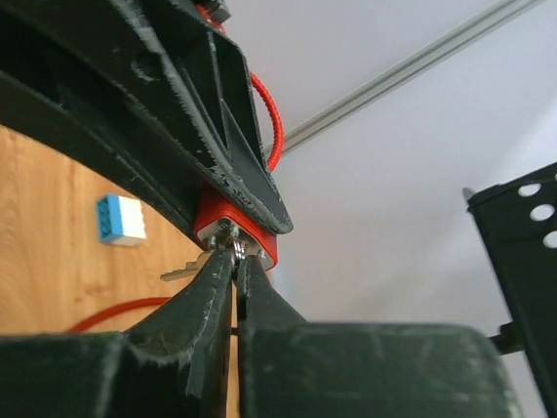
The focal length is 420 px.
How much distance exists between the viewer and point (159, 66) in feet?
0.376

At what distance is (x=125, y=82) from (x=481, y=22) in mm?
848

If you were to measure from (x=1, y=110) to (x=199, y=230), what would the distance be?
7.0 cm

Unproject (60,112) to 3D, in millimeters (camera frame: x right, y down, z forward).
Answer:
(-64, -28, 119)

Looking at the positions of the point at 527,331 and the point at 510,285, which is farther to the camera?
the point at 510,285

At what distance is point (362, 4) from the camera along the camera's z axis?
2.331ft

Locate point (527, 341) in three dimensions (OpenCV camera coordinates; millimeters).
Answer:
(245, 131, 426)

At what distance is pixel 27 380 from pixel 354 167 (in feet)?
2.875

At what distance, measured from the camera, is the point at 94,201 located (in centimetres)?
59.8

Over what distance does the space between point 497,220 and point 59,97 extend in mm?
536

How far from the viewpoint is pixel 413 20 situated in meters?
0.764

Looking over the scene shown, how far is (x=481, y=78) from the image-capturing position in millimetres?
783

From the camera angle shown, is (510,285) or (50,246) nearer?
(510,285)

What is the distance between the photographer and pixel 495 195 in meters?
0.557

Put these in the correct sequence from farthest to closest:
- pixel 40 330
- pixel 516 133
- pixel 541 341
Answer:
pixel 516 133, pixel 40 330, pixel 541 341

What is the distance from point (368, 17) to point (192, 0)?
66.3 centimetres

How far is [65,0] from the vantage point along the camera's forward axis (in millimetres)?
93

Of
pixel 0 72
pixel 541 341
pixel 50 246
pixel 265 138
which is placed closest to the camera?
pixel 0 72

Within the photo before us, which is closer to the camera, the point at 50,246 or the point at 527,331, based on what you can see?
the point at 527,331

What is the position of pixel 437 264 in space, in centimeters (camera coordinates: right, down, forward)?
(27.4, 9.6, 74.2)

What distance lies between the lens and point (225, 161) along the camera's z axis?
13.7 cm

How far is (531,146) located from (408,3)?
1.034 ft

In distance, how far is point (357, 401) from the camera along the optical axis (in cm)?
3.1
